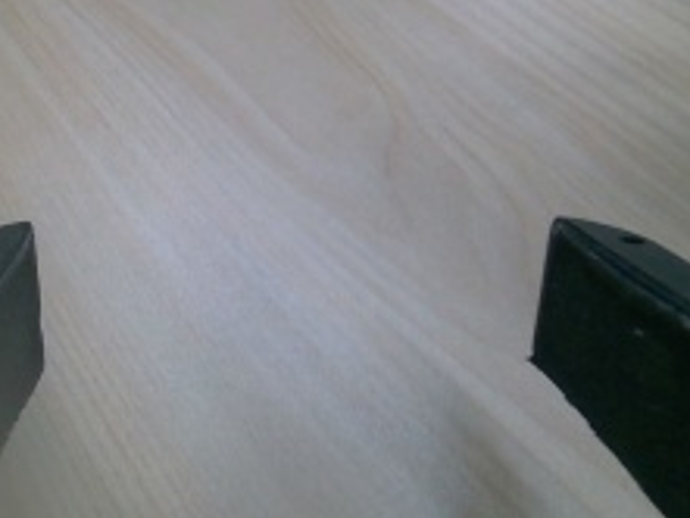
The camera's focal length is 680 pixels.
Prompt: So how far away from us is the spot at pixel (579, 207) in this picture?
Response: 163 mm

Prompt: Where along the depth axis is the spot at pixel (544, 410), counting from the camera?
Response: 139 mm

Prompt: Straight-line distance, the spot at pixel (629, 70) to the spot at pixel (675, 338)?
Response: 126 mm

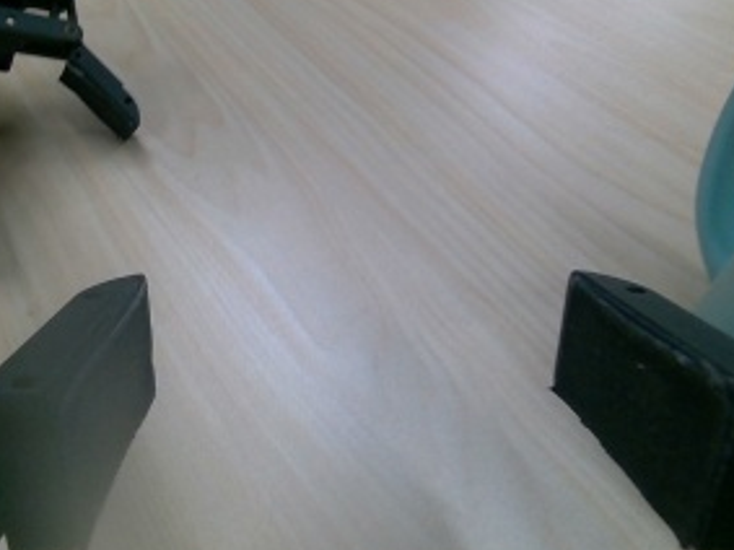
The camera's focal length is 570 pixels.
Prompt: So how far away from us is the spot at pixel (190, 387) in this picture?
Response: 189 mm

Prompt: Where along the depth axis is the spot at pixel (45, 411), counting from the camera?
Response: 60 mm

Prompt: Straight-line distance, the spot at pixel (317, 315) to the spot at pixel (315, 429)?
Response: 42 mm

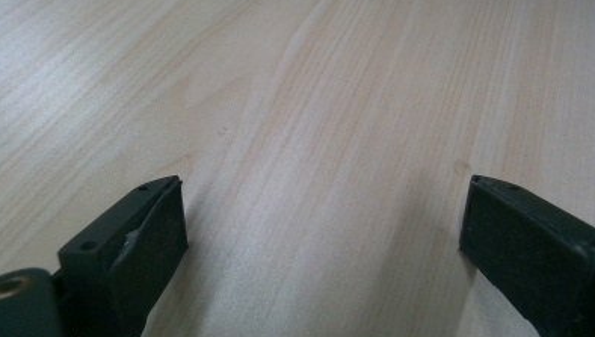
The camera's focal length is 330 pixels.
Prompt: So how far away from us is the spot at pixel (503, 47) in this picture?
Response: 144 mm

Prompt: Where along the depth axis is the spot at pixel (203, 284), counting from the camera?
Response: 95 mm

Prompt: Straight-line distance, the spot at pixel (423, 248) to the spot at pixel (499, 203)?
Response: 32 mm

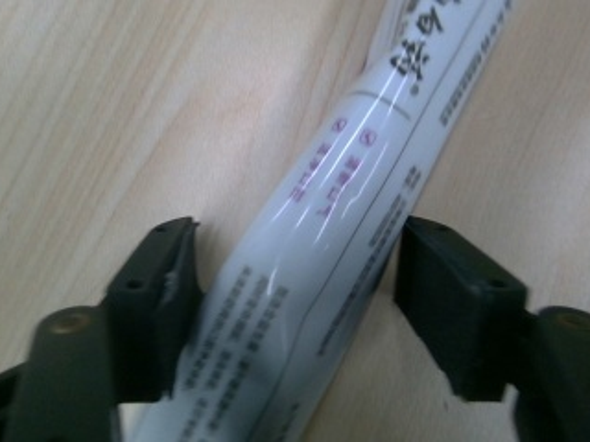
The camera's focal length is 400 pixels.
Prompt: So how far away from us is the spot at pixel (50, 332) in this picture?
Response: 58 mm

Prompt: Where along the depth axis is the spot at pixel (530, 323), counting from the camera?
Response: 67 mm

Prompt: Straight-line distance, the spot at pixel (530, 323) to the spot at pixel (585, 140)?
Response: 78 mm

